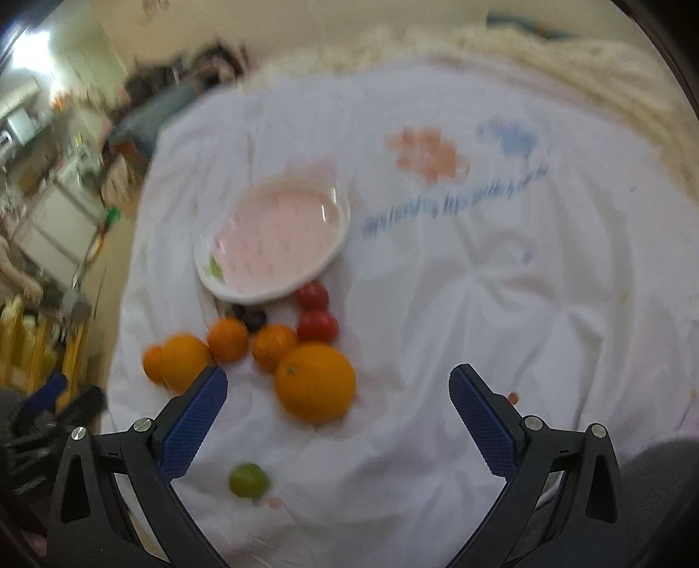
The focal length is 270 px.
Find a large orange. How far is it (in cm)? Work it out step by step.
Location: (314, 379)
Opposite edges: (280, 362), (350, 404)
Size in pixels = sqrt((350 - 280)^2 + (404 - 362)^2) = 82 px
Actual size: about 6.2 cm
Distance = focal length * actual size / size in pixels = 270 * 6.2 / 82 = 20.4 cm
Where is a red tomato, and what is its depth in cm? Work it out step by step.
Location: (316, 324)
Opposite edges: (298, 324), (338, 327)
Size in pixels = sqrt((338 - 298)^2 + (327 - 324)^2) = 40 px
Actual size: about 3.6 cm
Distance = focal length * actual size / size in pixels = 270 * 3.6 / 40 = 24.3 cm
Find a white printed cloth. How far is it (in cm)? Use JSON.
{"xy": [523, 239], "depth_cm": 23.4}
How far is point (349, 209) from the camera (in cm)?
31.2
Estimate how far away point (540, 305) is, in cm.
20.1
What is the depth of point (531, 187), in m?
0.256
